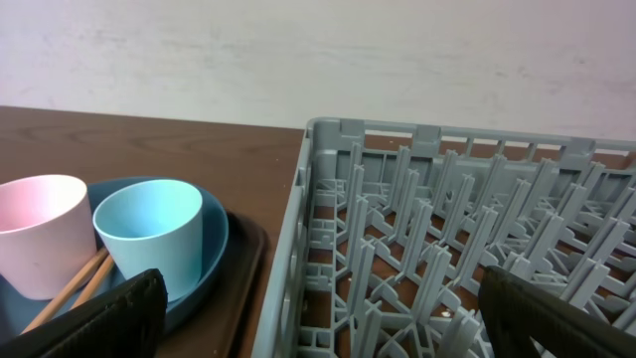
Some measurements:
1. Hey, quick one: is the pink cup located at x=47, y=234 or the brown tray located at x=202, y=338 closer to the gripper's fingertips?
the brown tray
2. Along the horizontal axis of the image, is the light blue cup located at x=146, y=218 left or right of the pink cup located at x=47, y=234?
right
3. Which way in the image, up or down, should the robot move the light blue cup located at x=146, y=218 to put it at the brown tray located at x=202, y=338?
down
